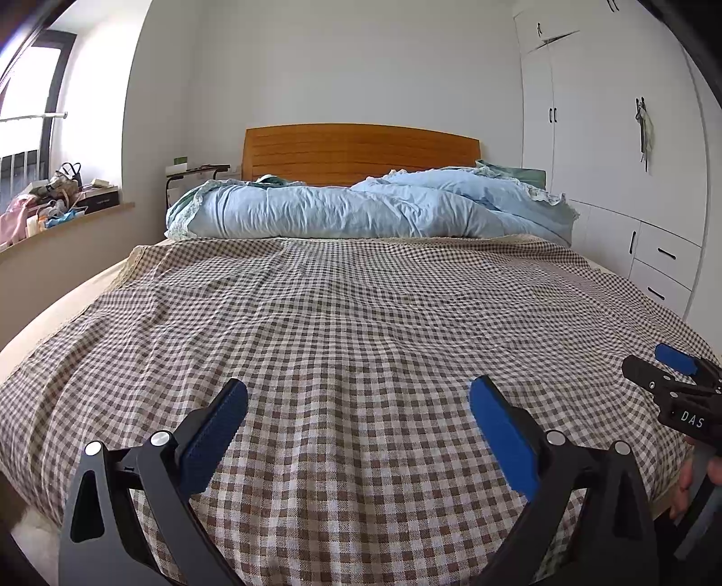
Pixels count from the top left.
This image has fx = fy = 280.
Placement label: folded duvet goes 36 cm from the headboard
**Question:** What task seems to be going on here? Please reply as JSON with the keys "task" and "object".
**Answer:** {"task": "making or tidying the bed", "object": "bedding"}

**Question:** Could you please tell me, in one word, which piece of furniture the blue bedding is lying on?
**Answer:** Bed

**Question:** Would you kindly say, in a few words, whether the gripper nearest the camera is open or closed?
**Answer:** It is open.

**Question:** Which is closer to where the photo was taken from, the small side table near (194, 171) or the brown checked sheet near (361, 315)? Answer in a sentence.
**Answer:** The brown checked sheet is nearer the lens.

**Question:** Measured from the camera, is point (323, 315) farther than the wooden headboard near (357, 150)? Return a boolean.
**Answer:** False

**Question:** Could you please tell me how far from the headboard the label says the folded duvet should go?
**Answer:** 36 cm

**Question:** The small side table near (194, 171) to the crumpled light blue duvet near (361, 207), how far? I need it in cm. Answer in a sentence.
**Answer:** That's roughly 136 centimetres.

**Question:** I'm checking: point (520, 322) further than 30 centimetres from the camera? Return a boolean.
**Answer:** True

